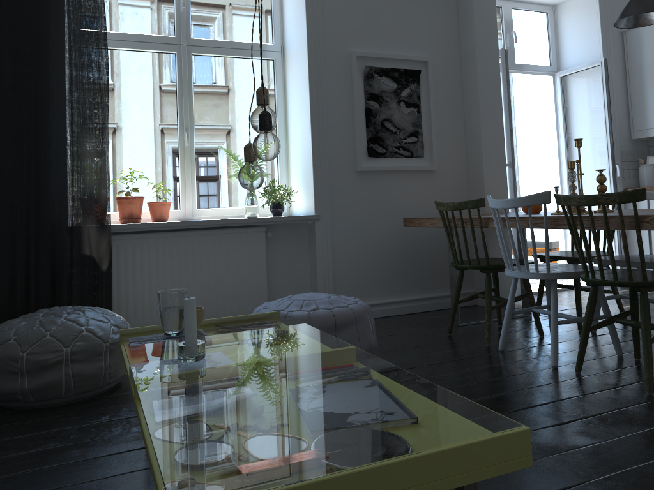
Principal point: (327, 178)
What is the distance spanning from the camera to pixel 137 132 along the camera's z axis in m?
4.01

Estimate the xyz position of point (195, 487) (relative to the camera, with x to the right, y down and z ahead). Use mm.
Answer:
(-2105, 4939, 8978)

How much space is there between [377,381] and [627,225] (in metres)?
6.02

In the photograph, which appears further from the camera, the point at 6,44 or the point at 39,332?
the point at 6,44

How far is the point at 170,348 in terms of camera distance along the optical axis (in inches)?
311

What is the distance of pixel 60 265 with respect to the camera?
10.4 ft

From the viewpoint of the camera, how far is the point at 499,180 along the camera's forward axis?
4378 millimetres

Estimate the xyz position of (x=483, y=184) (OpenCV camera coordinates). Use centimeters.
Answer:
(120, 5, 434)

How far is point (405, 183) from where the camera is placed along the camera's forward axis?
4282 mm

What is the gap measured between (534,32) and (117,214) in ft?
44.9

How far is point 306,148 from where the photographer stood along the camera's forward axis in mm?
4070

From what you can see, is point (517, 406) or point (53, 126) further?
point (53, 126)

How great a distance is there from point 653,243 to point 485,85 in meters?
2.14

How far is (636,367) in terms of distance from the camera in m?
2.61

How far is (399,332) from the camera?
359cm

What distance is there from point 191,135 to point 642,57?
13.4 ft

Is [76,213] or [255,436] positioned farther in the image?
[255,436]

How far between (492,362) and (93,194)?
240 cm

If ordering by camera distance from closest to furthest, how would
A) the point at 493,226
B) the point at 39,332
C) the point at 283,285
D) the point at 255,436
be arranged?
1. the point at 39,332
2. the point at 493,226
3. the point at 283,285
4. the point at 255,436

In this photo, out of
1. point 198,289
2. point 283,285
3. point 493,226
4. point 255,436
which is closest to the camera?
point 493,226

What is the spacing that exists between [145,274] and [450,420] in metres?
5.86

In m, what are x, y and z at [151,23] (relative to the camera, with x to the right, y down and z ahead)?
(-1.28, -1.13, 4.10)

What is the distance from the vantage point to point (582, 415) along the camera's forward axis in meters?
2.07
